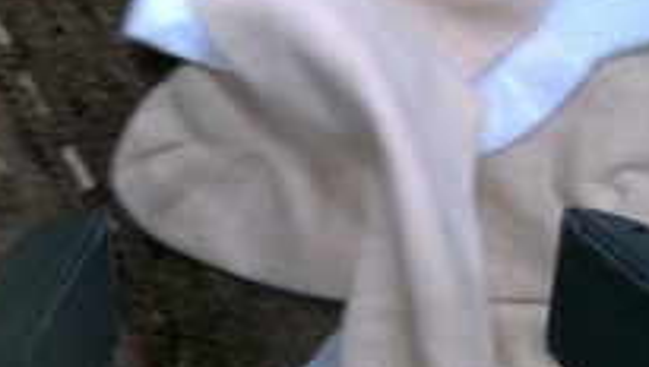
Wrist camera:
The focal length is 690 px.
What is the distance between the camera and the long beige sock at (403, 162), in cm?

roughly 13.8 cm

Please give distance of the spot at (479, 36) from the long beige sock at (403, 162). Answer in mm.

roughly 56 mm

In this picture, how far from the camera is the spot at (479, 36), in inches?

roughly 7.0 in

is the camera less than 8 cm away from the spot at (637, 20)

nope

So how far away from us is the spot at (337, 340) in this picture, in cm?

roughly 18.4 cm

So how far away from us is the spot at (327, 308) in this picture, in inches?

roughly 7.5 in

